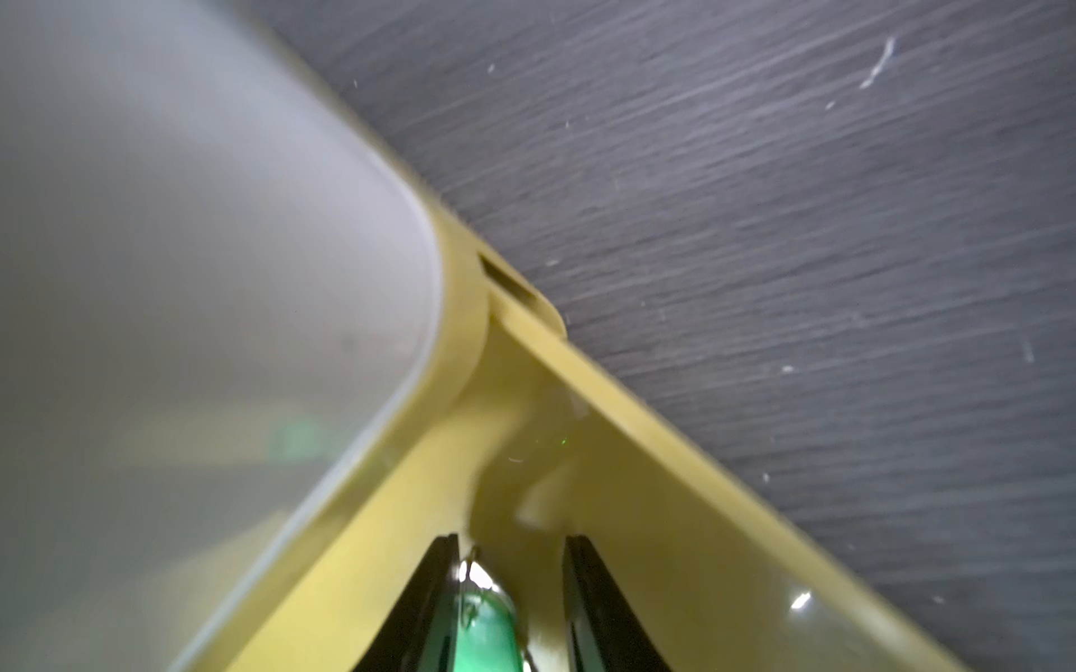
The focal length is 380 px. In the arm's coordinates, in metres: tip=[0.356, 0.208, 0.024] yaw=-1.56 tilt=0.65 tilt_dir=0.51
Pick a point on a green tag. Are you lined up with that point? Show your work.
Green tag: at (486, 634)
Going straight down, the gripper lands at: (529, 544)
Gap right in the picture ≈ -0.009 m
Gap up in the picture ≈ -0.019 m
Picture right, in the arm's axes = (cos(yaw), sin(yaw)) = (cos(-1.56), sin(-1.56)) = (0.011, -1.000)
Picture up, in the arm's axes = (-sin(yaw), cos(yaw)) = (1.000, 0.011)
Move = gap right × picture right + gap up × picture up = -0.009 × (0.011, -1.000) + (-0.019) × (1.000, 0.011) = (-0.019, 0.009) m
Goal = tip + move = (0.356, 0.208) + (-0.019, 0.009) = (0.337, 0.217) m
Length of the move = √((-0.019)² + 0.009²) = 0.021 m
Lined up (within 0.02 m)? 0.021 ≥ 0.02, so no
